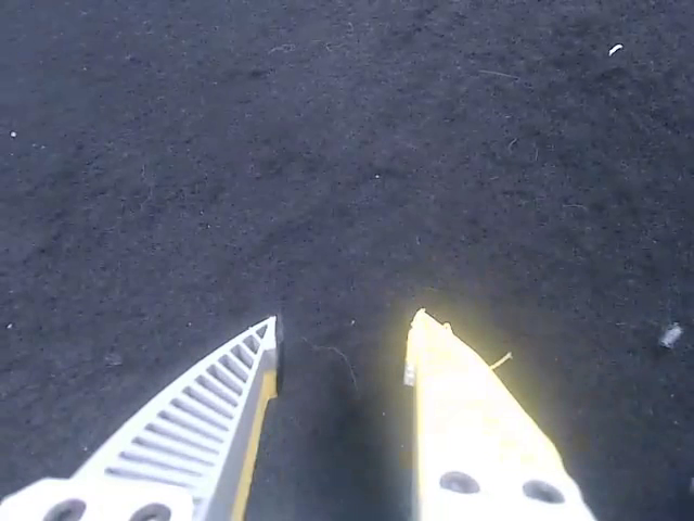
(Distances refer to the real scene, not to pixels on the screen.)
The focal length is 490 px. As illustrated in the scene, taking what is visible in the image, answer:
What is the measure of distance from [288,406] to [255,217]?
2.60 inches

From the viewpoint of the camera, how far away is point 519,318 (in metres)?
0.162

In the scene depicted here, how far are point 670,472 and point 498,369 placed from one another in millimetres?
56

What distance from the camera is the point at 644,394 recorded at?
15.3 cm

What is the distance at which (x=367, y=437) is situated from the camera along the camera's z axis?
0.148m

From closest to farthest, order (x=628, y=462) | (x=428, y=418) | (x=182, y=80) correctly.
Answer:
(x=428, y=418) < (x=628, y=462) < (x=182, y=80)

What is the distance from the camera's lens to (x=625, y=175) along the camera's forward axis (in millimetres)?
181

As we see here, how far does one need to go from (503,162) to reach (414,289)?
61 mm

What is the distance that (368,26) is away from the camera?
0.209 m

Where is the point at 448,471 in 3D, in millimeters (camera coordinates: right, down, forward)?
(18, 34, 77)

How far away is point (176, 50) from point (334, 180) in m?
0.091

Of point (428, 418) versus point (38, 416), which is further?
point (38, 416)

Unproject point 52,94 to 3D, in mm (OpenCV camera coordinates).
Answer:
(-113, -64, 198)

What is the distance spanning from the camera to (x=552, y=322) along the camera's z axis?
16.1 centimetres

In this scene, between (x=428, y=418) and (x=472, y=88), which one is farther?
(x=472, y=88)

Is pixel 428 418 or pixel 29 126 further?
pixel 29 126

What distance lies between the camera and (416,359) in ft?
0.372

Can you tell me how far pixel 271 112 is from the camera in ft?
0.632

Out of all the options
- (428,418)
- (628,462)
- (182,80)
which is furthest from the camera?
(182,80)

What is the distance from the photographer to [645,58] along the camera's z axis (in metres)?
0.201

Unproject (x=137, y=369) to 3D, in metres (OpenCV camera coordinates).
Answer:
(-0.062, 0.036, 0.156)

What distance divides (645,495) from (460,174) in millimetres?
116

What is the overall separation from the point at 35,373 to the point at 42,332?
1.3 cm
